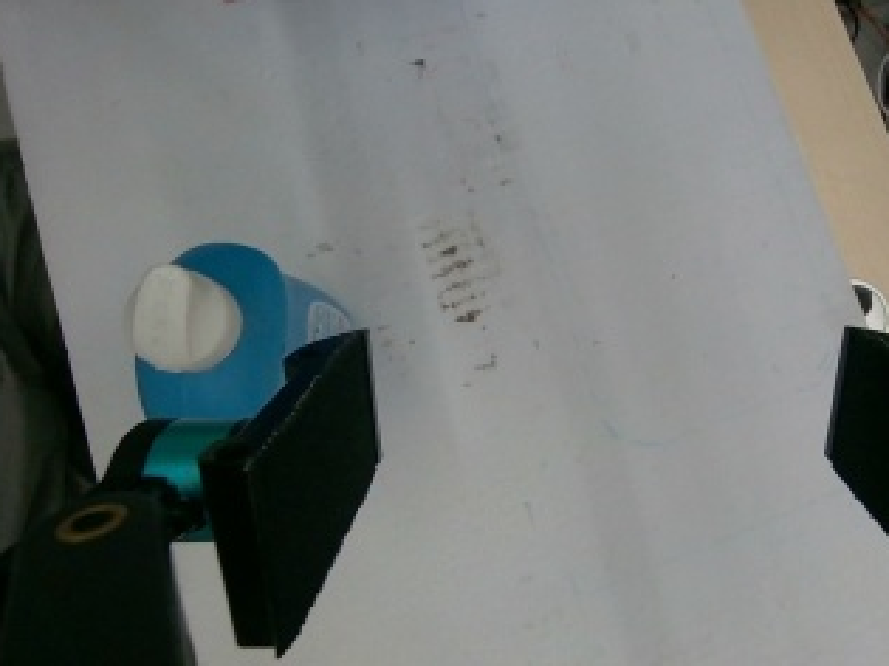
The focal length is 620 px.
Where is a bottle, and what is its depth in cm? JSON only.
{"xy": [221, 314], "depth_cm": 20.2}
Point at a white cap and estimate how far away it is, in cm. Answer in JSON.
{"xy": [184, 311], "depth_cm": 19.3}
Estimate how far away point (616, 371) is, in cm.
40.9
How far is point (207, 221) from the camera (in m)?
0.390
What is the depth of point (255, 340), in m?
0.223
